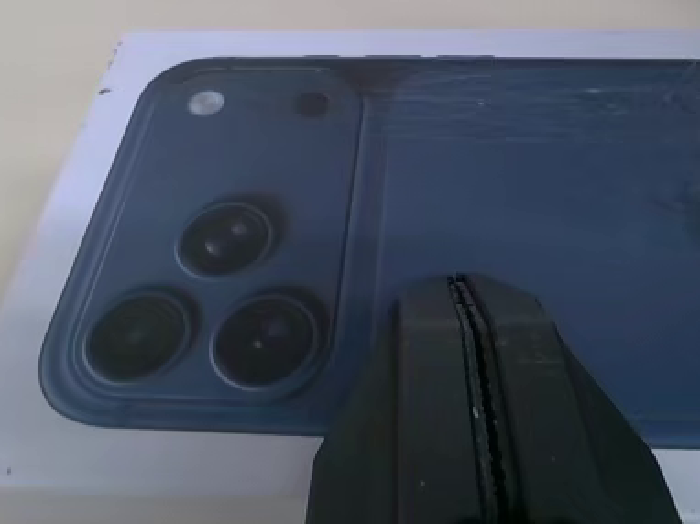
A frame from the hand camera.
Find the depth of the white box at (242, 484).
Close to 92 millimeters.
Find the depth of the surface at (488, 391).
Close to 66 millimeters.
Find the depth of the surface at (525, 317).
Close to 79 millimeters.
